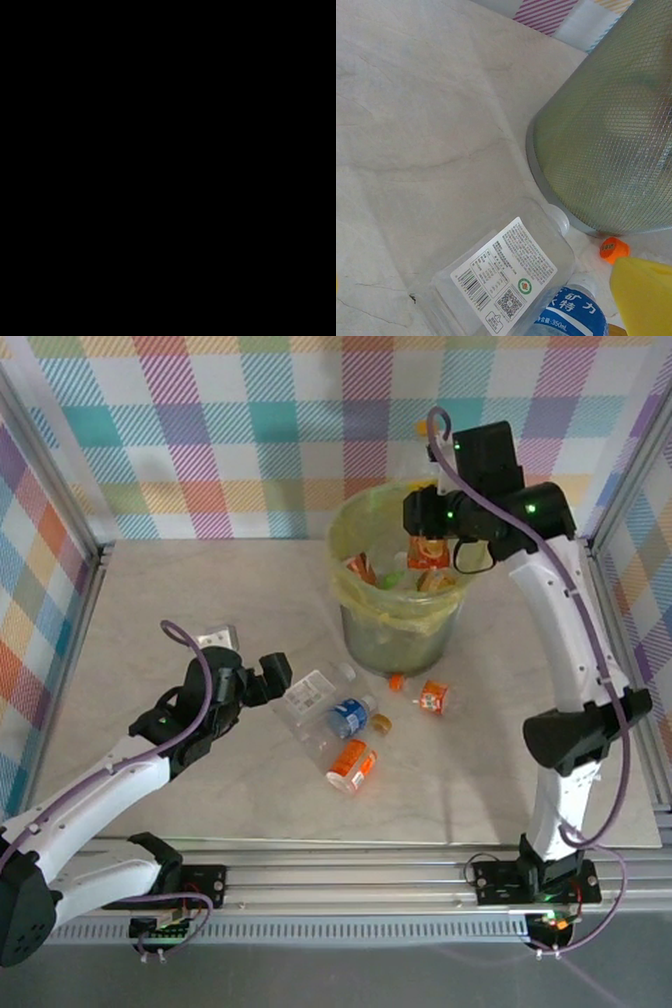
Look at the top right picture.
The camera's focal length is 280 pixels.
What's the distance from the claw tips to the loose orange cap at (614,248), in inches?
About 11.2 in straight-line.

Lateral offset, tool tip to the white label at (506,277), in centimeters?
Estimate: 2.9 cm to the right.

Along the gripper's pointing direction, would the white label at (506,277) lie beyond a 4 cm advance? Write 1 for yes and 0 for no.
1

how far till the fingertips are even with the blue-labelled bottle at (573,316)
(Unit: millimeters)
Approx. 81 mm.

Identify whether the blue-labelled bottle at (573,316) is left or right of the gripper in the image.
right

